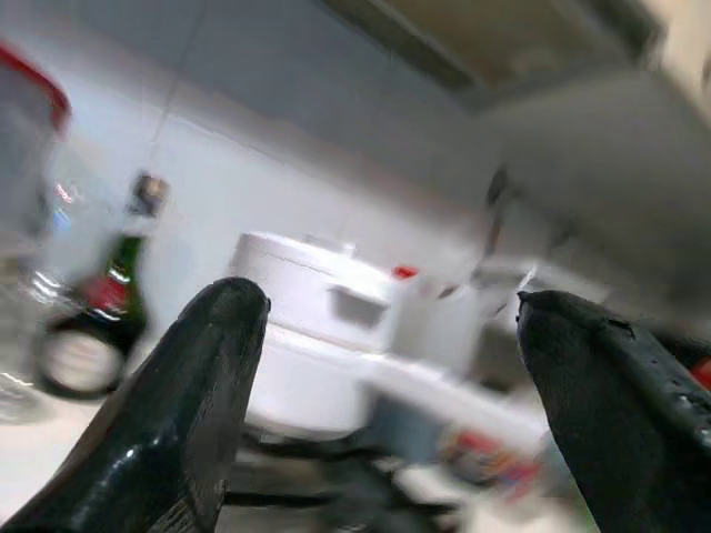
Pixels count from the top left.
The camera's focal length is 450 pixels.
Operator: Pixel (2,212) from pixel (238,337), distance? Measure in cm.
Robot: 39.4 cm.
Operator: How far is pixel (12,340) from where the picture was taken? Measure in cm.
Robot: 43.4 cm.
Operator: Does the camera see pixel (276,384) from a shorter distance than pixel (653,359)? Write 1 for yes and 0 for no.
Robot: 0
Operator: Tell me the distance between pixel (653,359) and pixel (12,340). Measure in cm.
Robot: 53.2 cm.
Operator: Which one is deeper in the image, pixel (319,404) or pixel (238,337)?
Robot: Pixel (319,404).
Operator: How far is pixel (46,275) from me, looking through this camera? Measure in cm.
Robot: 42.9 cm.
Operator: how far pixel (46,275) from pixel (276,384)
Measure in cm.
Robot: 25.0 cm.
